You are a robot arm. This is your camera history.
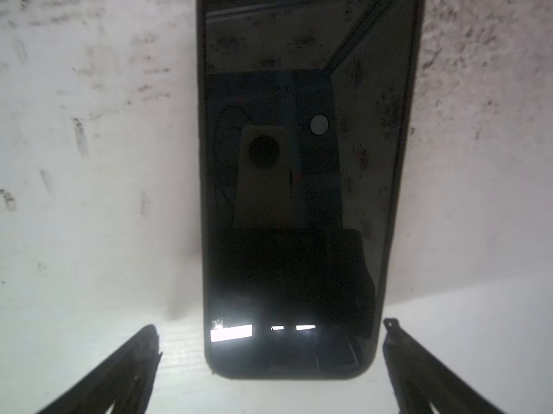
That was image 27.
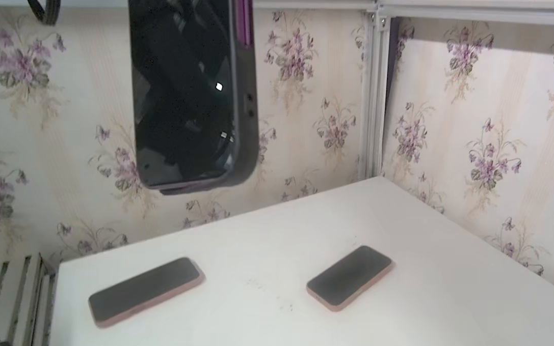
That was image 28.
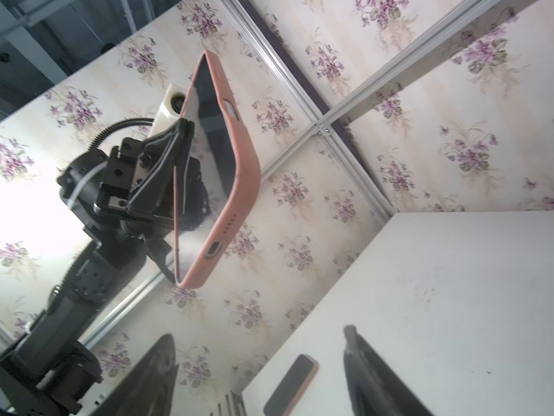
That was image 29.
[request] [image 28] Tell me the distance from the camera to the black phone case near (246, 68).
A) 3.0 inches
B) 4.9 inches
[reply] B
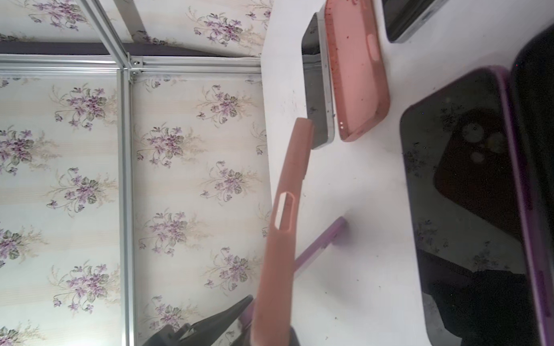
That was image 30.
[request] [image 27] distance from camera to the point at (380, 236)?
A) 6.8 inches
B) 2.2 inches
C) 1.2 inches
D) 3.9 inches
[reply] D
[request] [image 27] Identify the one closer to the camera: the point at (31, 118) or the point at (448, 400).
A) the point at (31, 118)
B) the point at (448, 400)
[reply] B
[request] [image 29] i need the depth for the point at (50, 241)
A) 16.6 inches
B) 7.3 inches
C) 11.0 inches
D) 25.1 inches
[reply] D
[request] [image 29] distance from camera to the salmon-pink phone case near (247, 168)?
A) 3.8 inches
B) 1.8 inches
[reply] A
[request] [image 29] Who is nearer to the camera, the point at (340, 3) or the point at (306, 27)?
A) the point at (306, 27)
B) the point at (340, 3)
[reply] B
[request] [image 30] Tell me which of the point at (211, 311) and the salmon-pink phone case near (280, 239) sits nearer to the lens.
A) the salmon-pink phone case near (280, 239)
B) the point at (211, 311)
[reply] A
